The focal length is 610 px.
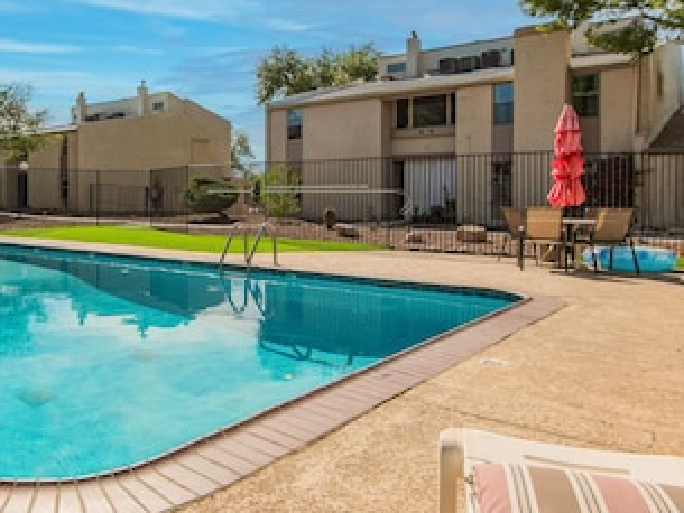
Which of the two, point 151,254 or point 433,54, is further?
point 433,54

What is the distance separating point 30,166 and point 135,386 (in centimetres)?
2787

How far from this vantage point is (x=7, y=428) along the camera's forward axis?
476 cm

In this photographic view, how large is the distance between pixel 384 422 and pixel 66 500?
73.0 inches

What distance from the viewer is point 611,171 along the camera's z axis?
20767 millimetres

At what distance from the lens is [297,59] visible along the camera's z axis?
42337 millimetres

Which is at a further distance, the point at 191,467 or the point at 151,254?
the point at 151,254

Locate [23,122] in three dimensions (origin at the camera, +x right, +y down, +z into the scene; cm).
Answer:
(-1556, -657, 2676)

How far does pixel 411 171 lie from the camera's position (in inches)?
965

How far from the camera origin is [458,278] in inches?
388

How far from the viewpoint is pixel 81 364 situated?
21.0 ft

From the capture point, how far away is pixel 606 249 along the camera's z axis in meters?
11.4

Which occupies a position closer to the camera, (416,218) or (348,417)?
(348,417)

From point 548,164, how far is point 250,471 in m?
19.3

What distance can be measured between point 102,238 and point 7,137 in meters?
14.8

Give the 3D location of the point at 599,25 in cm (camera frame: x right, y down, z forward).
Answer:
(788, -744, 2096)

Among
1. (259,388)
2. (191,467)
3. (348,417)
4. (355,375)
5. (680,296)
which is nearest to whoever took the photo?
(191,467)

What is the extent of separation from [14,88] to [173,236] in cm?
1707

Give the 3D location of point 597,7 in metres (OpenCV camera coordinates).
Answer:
(7.36, -7.53, 19.66)

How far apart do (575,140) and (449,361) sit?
25.1 ft

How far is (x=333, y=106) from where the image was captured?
24.6 m

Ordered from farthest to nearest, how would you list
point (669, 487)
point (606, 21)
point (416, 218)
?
1. point (416, 218)
2. point (606, 21)
3. point (669, 487)

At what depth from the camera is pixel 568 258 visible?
1178 centimetres
